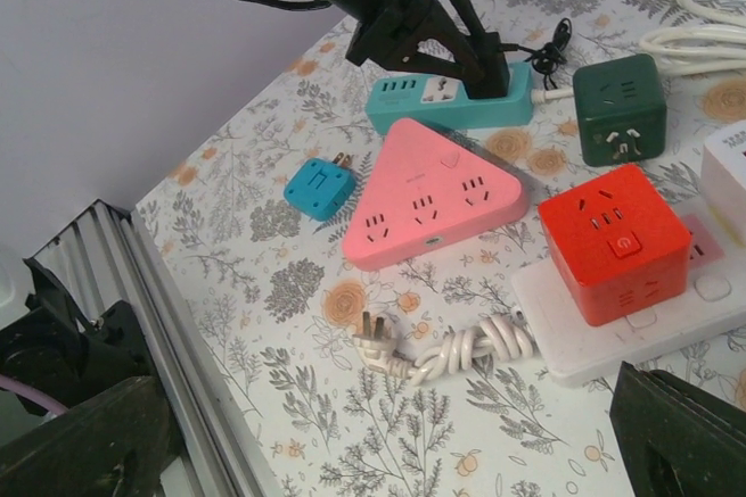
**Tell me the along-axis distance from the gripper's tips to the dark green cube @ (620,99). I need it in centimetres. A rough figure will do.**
28

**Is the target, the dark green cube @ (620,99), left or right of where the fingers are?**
right

